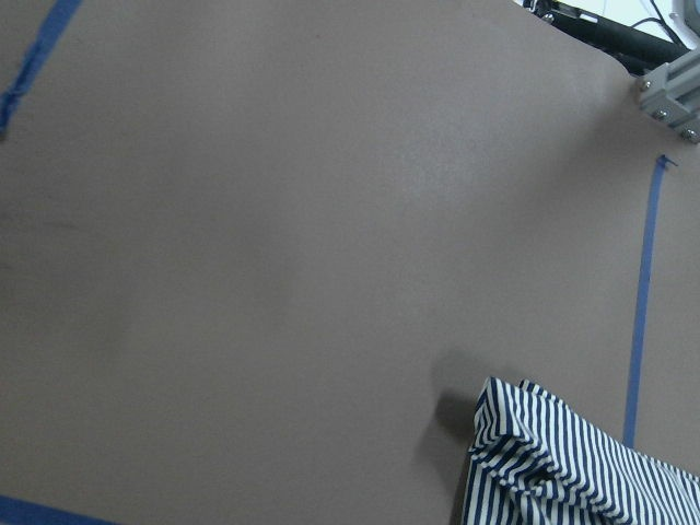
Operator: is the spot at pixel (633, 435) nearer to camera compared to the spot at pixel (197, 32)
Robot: No.
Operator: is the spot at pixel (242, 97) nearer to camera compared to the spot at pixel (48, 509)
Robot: No.
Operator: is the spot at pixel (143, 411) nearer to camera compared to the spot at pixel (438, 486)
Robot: Yes.
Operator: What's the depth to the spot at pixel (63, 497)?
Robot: 0.216 meters.
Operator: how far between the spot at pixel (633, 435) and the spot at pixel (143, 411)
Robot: 0.301 meters.
